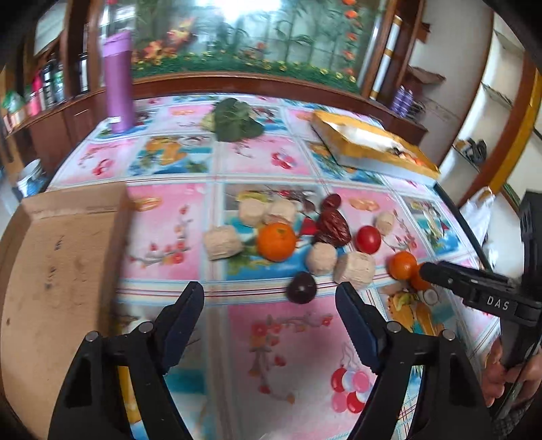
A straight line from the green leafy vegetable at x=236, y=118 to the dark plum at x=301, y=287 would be 29.3 centimeters long.
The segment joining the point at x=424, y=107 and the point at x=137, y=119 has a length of 186.5 centimeters.
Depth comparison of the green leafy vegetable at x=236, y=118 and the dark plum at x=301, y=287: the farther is the green leafy vegetable.
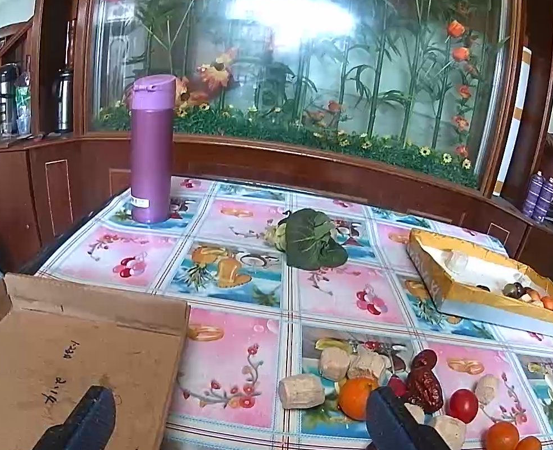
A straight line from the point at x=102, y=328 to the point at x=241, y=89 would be 122.3 centimeters long.
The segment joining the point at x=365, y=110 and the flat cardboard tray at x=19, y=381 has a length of 142.5 centimeters.
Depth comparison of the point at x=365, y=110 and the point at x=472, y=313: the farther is the point at x=365, y=110.
